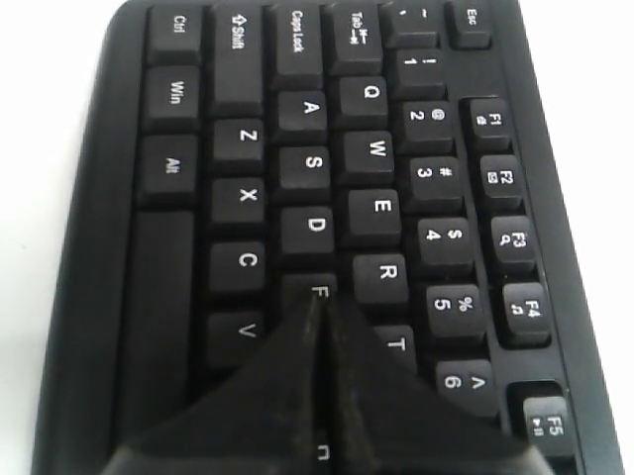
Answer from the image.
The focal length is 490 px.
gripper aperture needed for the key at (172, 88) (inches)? 0.6in
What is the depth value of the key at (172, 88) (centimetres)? 14.9cm
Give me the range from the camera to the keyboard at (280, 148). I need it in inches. 5.6in
